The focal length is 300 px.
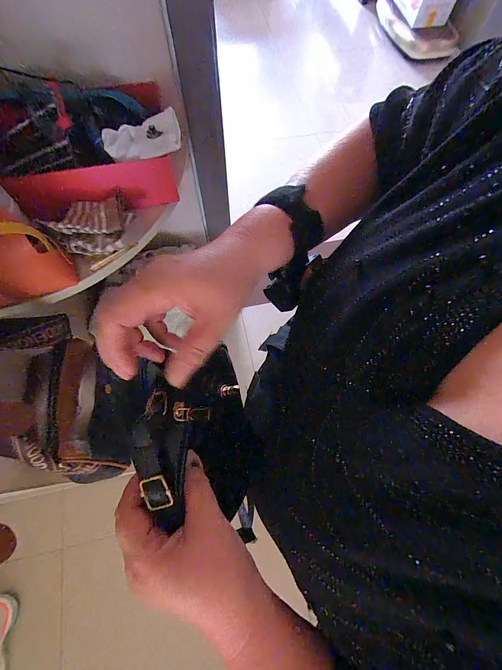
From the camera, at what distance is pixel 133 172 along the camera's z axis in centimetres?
45.6

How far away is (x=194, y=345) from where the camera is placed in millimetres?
200

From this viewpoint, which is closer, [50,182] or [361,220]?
[361,220]

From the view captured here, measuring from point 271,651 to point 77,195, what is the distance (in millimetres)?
582

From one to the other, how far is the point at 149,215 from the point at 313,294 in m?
0.384

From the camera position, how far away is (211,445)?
0.339 meters

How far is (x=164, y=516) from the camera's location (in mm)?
213

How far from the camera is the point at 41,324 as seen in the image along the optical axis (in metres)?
0.439

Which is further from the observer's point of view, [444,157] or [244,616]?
[444,157]

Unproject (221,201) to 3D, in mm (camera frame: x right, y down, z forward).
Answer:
(-92, -424, 942)

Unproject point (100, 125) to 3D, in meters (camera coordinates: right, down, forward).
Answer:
(-0.225, -0.314, 0.446)

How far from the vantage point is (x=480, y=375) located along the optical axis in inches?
5.20

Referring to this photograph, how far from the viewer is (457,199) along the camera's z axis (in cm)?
22.9

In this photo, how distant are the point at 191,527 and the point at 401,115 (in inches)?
13.79

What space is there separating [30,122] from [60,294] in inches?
8.97

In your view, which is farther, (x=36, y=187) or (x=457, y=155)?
(x=36, y=187)

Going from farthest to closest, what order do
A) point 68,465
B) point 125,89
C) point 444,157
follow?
point 125,89
point 68,465
point 444,157

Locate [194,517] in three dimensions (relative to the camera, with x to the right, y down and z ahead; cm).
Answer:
(-4.2, 13.4, 21.8)

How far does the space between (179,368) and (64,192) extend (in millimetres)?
427

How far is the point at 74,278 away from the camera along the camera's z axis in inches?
17.87

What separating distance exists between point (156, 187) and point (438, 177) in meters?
0.419

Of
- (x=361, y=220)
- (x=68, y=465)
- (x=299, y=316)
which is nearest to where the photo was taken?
(x=361, y=220)

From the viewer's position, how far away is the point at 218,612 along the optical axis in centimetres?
19.1
